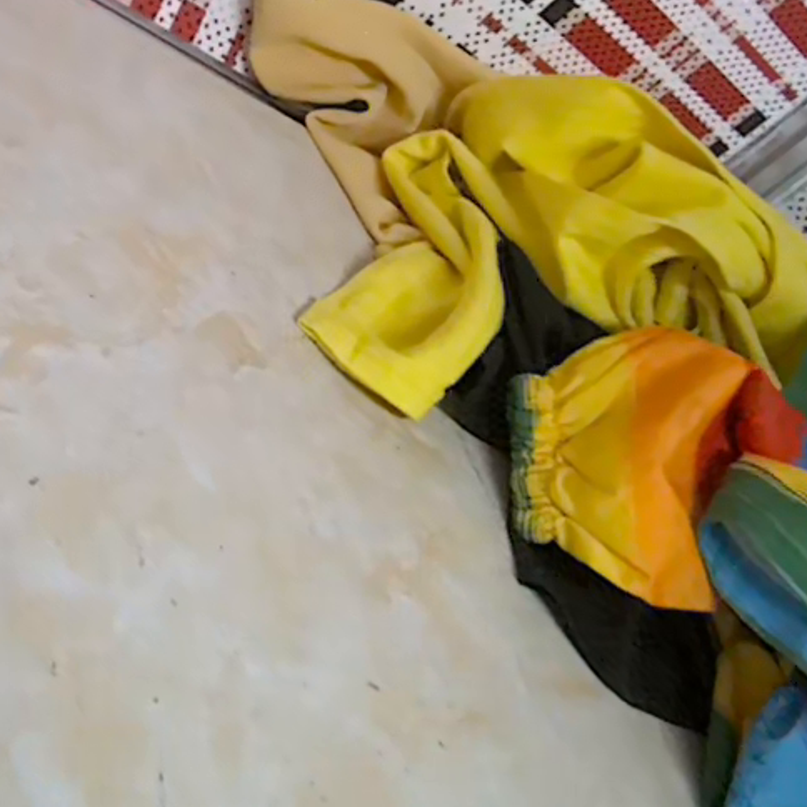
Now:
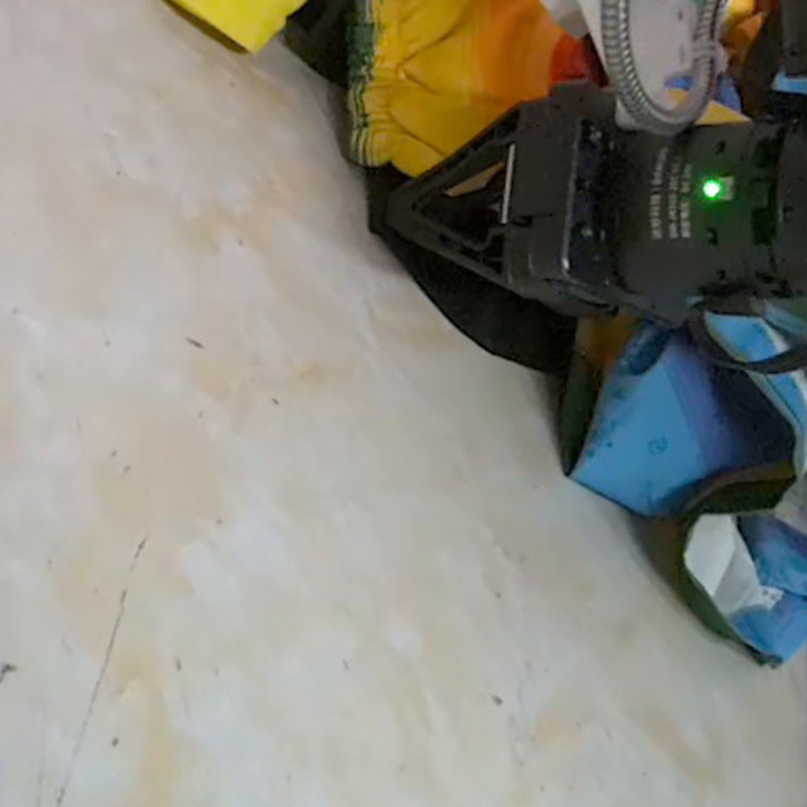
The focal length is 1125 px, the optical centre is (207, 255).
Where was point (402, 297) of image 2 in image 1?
[549, 649]
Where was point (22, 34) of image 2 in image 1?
[237, 412]
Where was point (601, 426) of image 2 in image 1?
[741, 788]
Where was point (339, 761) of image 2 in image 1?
out of view
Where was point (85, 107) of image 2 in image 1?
[285, 474]
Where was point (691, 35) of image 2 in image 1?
out of view
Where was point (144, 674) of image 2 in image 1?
out of view
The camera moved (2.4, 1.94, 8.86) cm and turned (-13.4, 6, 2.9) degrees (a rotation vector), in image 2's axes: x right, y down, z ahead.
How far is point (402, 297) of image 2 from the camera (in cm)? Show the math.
Match in image 1: (549, 649)
Lens distortion: small, but non-square pixels can throw off triangulation
Estimated depth ~ 45.5 cm
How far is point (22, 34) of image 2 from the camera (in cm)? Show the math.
Match in image 1: (237, 412)
Lens distortion: small, but non-square pixels can throw off triangulation
Estimated depth ~ 35.9 cm
